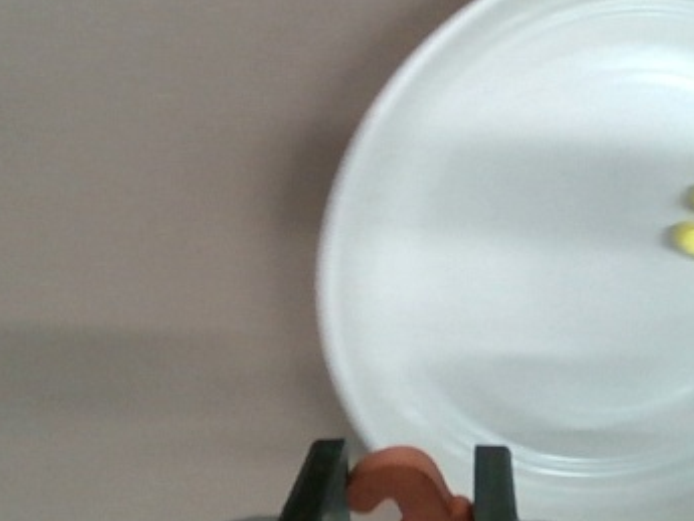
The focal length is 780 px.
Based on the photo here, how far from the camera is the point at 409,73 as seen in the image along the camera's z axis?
0.21 metres

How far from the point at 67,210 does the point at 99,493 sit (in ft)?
0.32

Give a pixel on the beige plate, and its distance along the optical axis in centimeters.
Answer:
(524, 306), 24.9 centimeters

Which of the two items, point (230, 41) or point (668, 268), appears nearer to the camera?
point (230, 41)

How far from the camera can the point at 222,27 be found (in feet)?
0.73

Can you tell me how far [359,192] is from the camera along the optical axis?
0.22 metres

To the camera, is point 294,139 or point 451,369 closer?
point 294,139

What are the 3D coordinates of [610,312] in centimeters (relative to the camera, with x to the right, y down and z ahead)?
(8.7, 1.8, 25.1)

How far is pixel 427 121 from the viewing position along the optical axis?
22.2 cm

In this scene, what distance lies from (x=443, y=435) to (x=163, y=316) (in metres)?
0.10

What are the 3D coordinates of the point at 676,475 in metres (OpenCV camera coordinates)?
(0.116, 0.076, 0.265)

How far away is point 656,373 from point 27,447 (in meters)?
0.21

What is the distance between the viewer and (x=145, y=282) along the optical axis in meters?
0.25

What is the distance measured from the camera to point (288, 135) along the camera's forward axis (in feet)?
0.77

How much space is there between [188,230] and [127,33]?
59 millimetres

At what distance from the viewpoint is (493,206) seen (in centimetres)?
23.7

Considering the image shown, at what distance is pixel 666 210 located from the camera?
23.9cm
